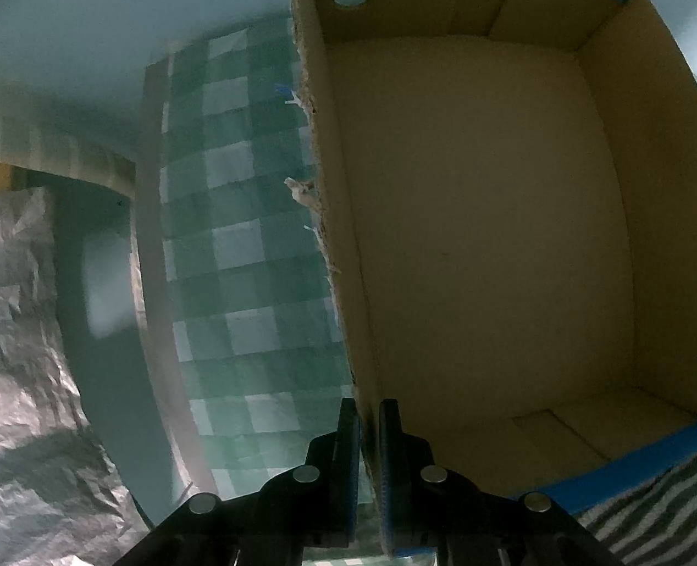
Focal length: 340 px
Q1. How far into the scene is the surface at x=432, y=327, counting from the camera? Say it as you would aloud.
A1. Twenty-one centimetres

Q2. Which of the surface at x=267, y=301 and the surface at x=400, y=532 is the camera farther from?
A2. The surface at x=267, y=301

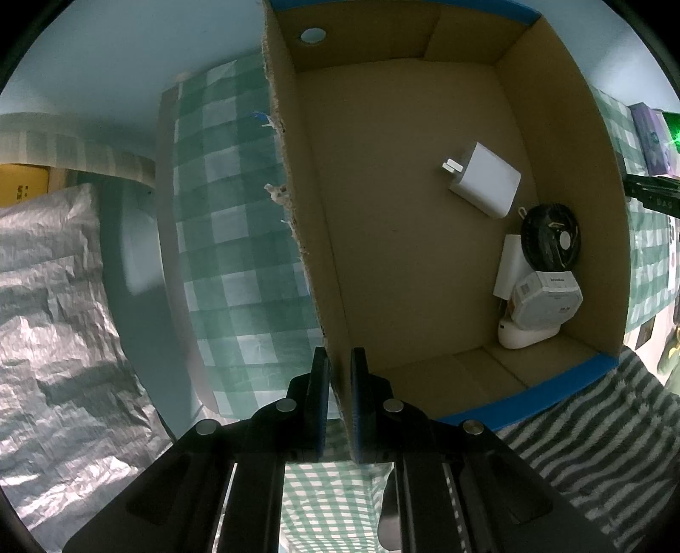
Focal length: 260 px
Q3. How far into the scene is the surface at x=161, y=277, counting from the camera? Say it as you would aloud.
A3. Forty-nine centimetres

